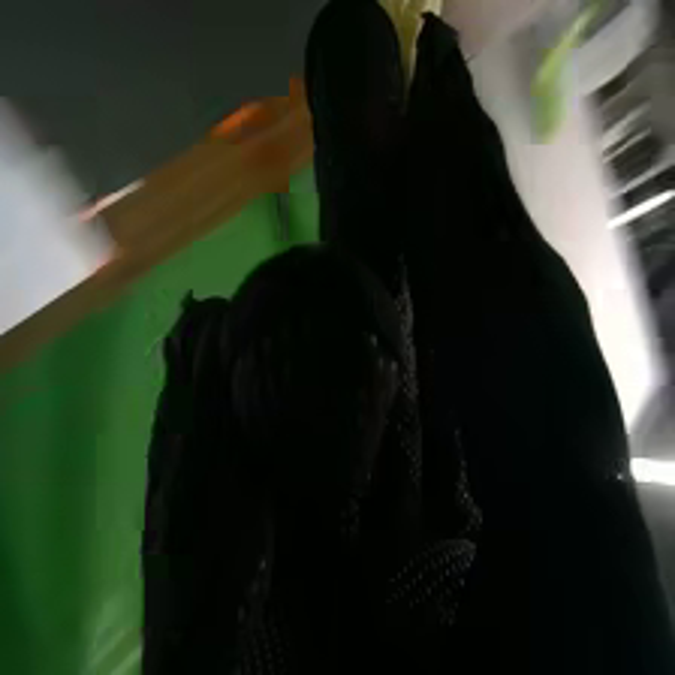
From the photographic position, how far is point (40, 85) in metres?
0.164

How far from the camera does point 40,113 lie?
173 mm

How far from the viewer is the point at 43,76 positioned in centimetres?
16.2

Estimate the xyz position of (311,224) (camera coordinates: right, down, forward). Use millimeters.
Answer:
(-39, -84, 458)

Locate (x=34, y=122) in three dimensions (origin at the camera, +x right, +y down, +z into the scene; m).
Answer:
(-0.158, -0.062, 0.174)

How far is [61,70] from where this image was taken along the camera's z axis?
16.6 cm

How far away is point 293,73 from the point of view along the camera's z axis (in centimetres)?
28.2

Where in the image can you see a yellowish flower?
(408,22)

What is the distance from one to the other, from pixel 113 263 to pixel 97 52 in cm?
17.7

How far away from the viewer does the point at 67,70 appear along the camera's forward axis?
0.167 metres

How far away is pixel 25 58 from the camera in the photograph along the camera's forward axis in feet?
0.500

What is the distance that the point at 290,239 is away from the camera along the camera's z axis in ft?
1.459
